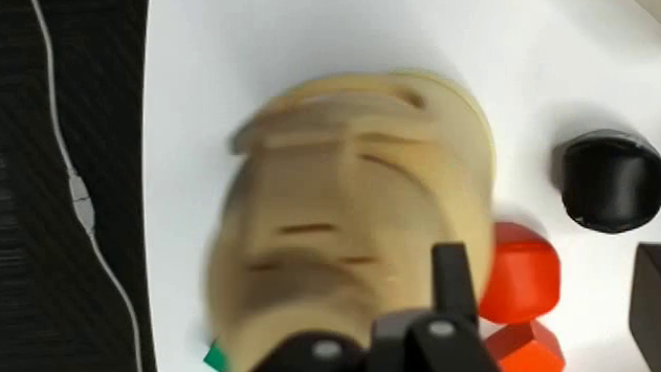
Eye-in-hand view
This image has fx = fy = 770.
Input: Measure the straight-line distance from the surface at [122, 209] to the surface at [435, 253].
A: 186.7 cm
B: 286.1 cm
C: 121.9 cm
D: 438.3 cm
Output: C
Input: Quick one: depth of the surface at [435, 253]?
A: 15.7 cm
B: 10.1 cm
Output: A
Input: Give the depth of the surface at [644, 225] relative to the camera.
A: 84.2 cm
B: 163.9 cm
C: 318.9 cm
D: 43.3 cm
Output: D
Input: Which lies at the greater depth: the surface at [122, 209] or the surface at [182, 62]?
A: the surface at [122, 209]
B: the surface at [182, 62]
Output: A
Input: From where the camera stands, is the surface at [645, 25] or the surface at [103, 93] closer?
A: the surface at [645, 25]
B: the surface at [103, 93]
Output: A
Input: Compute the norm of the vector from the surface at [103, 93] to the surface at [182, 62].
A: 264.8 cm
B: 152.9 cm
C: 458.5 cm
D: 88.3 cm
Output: D
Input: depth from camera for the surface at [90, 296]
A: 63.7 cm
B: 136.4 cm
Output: B
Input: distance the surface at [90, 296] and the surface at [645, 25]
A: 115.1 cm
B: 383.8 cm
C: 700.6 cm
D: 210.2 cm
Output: A
